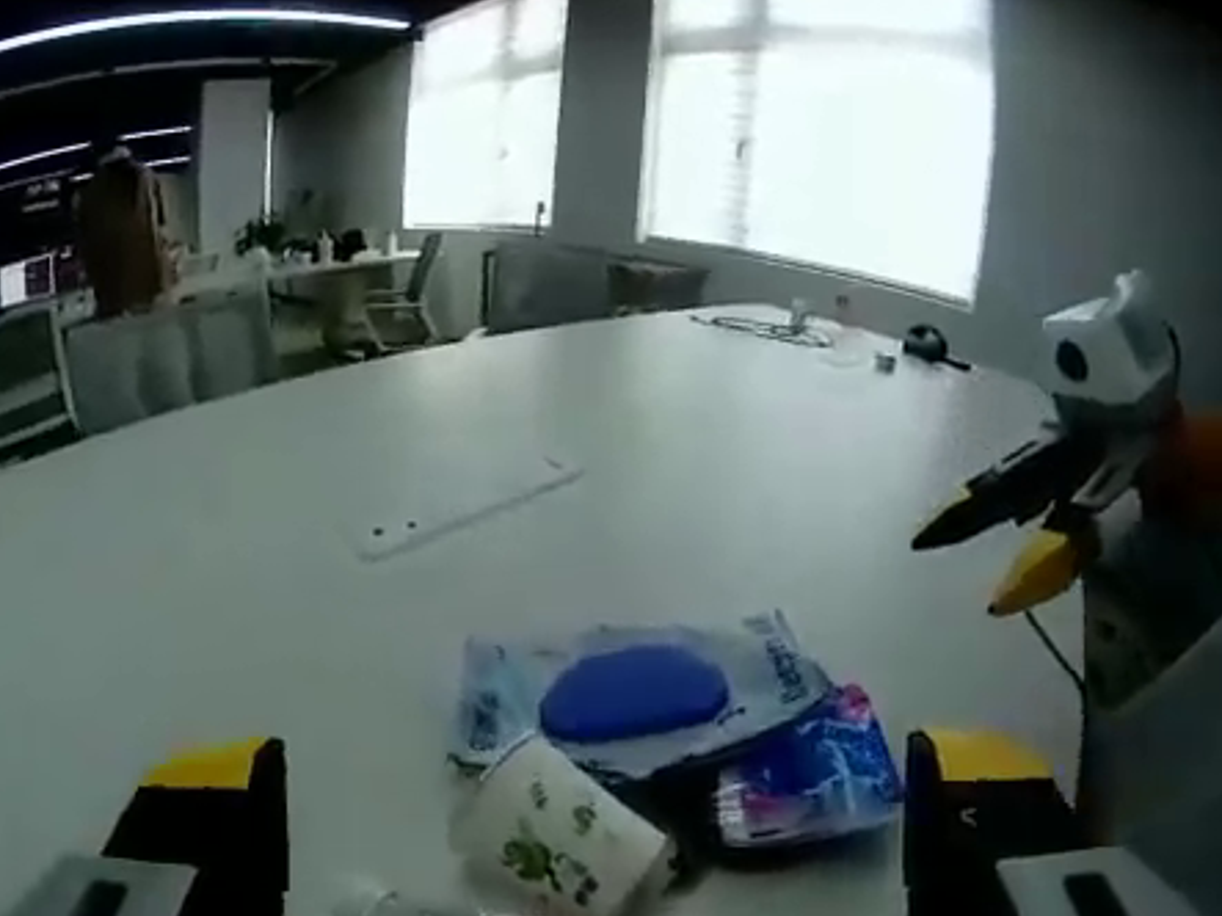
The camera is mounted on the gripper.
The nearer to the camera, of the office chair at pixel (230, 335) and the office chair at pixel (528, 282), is the office chair at pixel (230, 335).
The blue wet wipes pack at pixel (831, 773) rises 6 cm from the table.
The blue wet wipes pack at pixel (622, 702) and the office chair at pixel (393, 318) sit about 294 cm from each other.
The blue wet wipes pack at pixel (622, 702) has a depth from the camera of 32 cm.
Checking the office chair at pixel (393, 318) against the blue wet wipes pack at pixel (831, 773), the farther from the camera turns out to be the office chair.
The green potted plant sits 286 cm from the camera.
